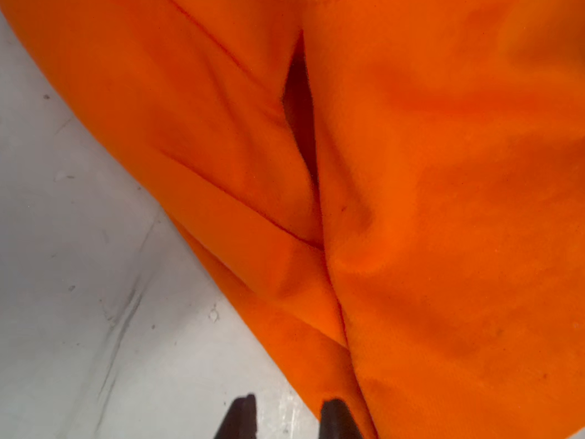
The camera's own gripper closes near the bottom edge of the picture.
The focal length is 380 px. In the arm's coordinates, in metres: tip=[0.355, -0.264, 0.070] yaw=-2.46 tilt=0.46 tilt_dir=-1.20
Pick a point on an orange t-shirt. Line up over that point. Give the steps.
Orange t-shirt: at (482, 248)
Going straight down, the gripper lands at: (276, 346)
Error right in the picture ≈ 0.066 m
Error up in the picture ≈ 0.037 m
Picture right, in the arm's axes = (cos(yaw), sin(yaw)) = (cos(-2.46), sin(-2.46)) = (-0.777, -0.630)
Picture up, in the arm's axes = (-sin(yaw), cos(yaw)) = (0.630, -0.777)
Move = error right × picture right + error up × picture up = 0.066 × (-0.777, -0.630) + 0.037 × (0.630, -0.777) = (-0.028, -0.070) m
Goal = tip + move = (0.355, -0.264) + (-0.028, -0.070) = (0.327, -0.334) m
Distance to move = √((-0.028)² + (-0.070)²) = 0.075 m
Lined up before moving (within 0.02 m)? 0.075 ≥ 0.02, so no
